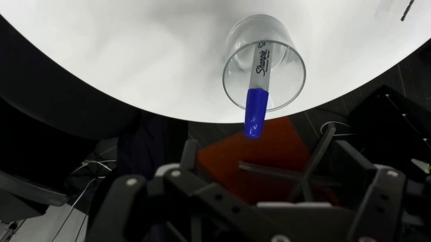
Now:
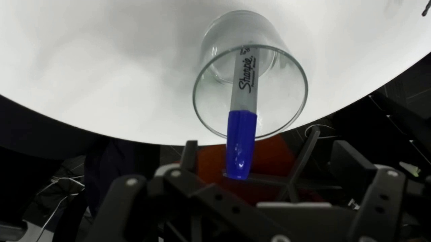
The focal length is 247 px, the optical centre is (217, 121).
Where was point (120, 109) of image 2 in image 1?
[161, 90]
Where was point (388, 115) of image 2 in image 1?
[403, 114]
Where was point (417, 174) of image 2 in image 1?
[428, 171]
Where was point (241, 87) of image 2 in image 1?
[257, 72]
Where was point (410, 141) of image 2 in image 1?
[424, 139]
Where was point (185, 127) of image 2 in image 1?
[211, 107]
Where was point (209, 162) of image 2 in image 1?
[226, 154]
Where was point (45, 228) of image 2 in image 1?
[74, 207]
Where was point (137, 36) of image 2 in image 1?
[180, 33]
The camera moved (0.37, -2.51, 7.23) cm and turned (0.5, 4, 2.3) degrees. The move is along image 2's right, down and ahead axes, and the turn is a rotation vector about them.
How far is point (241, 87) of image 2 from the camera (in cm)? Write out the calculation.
Match in image 1: (257, 72)
Lens distortion: small
Corrected for the turn = (257, 72) rotated by (-0.5, -4, -2.3) degrees = (237, 73)
Disparity in y = 73 − 87 = -14 px
Pixels from centre = 73 − 121 = -48 px
Depth = (focal length × move down − pixels from centre × move ahead) ÷ disparity = (247 × (-2.51) − (-48) × 7.23) ÷ (-14) = (-619.97 − (-347.04)) ÷ (-14) = -272.93 ÷ (-14) = 19.5 cm
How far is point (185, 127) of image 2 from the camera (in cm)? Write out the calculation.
Match in image 1: (211, 107)
Lens distortion: small
Corrected for the turn = (211, 107) rotated by (-0.5, -4, -2.3) degrees = (193, 110)
Disparity in y = 110 − 127 = -17 px
Pixels from centre = 110 − 121 = -11 px
Depth = (focal length × move down − pixels from centre × move ahead) ÷ disparity = (247 × (-2.51) − (-11) × 7.23) ÷ (-17) = (-619.97 − (-79.53)) ÷ (-17) = -540.44 ÷ (-17) = 31.8 cm
